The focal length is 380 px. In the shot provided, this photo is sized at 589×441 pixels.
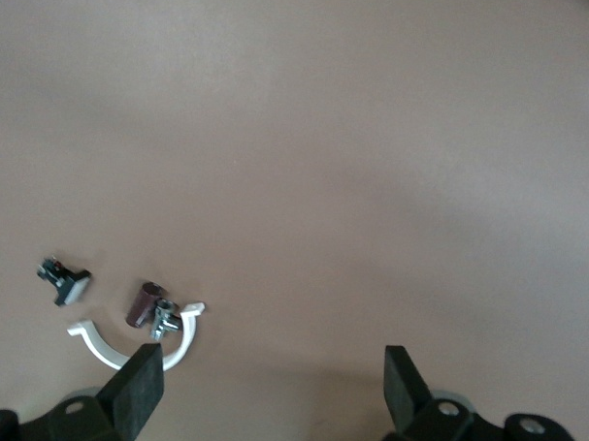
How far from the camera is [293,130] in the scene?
0.47 meters

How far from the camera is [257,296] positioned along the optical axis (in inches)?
21.01

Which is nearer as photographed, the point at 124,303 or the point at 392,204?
the point at 392,204

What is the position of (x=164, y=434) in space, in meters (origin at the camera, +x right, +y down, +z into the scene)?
(-0.212, 0.350, 0.606)

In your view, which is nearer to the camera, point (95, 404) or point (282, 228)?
point (95, 404)

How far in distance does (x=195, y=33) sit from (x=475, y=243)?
17.52 inches

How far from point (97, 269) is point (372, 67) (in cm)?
45.8

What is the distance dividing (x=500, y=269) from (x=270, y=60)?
1.347 ft

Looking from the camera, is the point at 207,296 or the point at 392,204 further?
the point at 207,296

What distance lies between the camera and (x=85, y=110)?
0.47m

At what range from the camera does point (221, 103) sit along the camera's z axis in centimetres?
46.5

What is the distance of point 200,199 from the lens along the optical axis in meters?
0.50

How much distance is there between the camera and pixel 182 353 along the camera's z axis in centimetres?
54.4

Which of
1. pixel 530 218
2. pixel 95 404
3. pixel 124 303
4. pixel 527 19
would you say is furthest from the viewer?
pixel 124 303

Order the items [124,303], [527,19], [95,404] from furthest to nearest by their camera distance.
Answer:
[124,303] → [527,19] → [95,404]

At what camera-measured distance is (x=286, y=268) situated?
521 mm

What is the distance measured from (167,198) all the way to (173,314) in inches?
6.70

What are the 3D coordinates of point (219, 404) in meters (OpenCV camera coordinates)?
(-0.118, 0.290, 0.587)

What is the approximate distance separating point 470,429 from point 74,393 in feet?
2.19

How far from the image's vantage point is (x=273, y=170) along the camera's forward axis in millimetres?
485

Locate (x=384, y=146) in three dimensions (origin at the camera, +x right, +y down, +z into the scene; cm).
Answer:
(11.3, -9.2, 47.2)

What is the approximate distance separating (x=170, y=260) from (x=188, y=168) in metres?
0.13

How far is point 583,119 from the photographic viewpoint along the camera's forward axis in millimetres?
454
